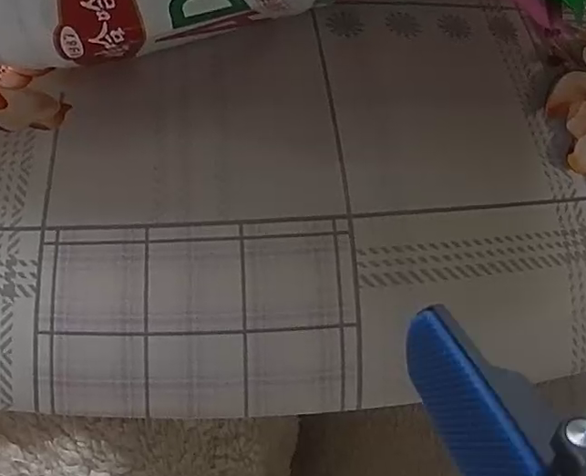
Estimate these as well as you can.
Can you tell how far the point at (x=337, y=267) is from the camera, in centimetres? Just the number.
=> 17.6
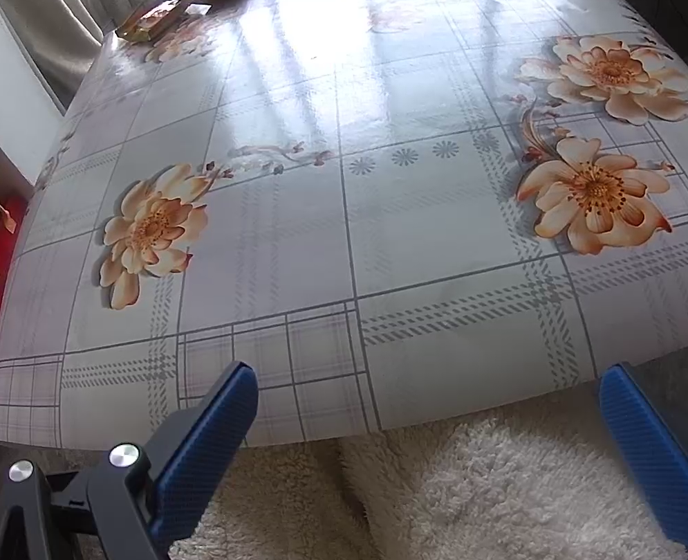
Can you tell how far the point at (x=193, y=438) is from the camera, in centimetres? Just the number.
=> 8.8
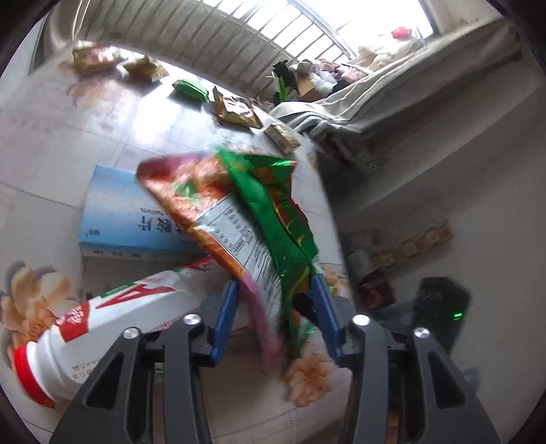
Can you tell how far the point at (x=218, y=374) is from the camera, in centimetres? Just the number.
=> 15.3
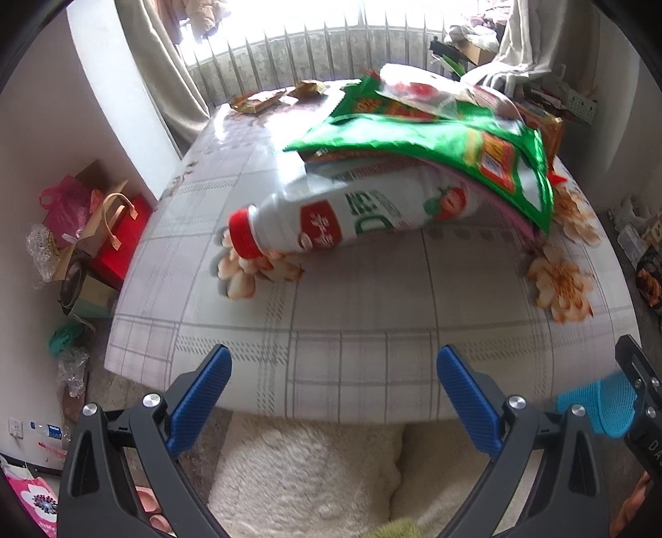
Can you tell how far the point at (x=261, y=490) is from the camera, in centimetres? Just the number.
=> 13.1
